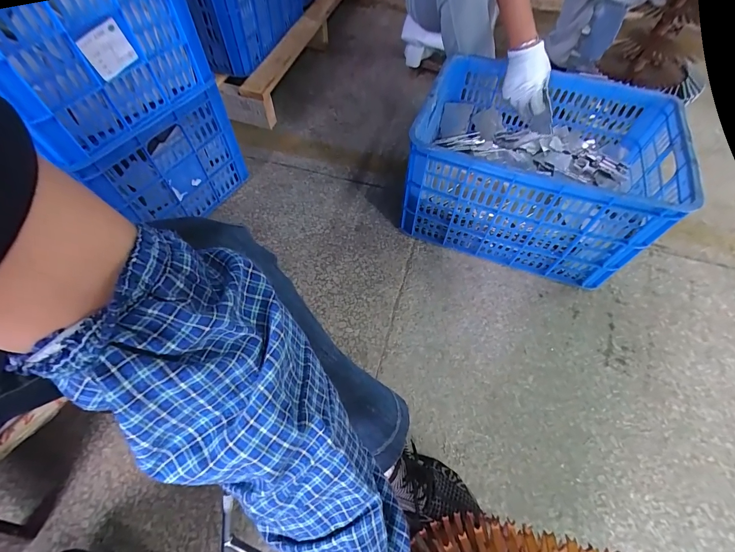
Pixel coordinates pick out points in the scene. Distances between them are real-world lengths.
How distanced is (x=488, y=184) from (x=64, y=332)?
60.5 centimetres

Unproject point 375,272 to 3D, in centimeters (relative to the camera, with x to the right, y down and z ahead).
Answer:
(1.7, -0.7, 73.8)

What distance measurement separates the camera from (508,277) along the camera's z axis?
2.420 ft

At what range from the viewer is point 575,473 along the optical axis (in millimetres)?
546

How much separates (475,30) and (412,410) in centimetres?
84.9

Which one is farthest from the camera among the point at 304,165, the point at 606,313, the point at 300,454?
the point at 304,165

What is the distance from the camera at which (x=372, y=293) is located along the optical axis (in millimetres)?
713

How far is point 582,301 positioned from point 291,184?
2.439ft

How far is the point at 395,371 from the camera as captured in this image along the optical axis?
628 mm

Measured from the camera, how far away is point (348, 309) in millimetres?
691

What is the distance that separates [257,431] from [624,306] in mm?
814

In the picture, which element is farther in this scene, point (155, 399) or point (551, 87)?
point (551, 87)

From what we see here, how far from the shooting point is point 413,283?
2.389 feet

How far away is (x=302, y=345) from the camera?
239mm

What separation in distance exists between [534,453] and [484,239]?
41.1cm

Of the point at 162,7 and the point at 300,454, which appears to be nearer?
the point at 300,454

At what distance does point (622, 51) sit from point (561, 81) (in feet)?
1.135

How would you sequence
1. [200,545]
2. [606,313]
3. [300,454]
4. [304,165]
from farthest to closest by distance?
1. [304,165]
2. [606,313]
3. [200,545]
4. [300,454]

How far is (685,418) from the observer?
0.593 meters

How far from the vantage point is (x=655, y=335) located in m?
0.676

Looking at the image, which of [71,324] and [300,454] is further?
[300,454]

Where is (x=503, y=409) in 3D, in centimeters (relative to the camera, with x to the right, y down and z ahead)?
(24.6, 24.1, 59.3)

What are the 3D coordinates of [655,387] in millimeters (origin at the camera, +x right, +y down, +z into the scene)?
(543, 210, 620)
